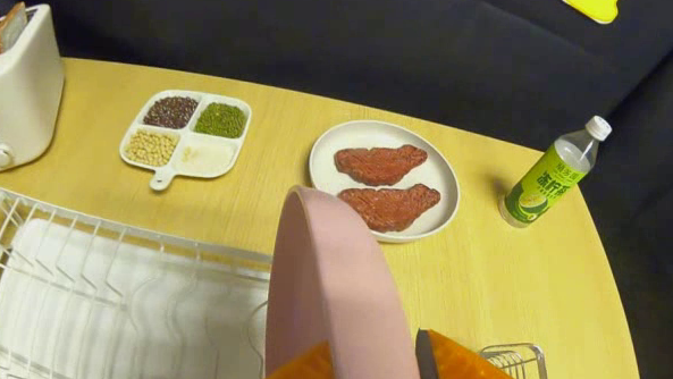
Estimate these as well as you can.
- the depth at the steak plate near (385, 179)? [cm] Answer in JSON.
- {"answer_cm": 47.6}
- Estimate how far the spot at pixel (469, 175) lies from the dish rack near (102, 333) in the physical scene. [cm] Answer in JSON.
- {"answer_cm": 53.3}
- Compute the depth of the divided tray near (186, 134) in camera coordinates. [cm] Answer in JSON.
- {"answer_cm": 45.0}
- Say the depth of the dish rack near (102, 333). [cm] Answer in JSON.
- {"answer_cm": 27.0}
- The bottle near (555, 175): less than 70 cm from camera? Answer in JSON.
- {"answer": true}
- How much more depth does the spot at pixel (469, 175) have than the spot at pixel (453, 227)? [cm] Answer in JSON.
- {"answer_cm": 7.7}
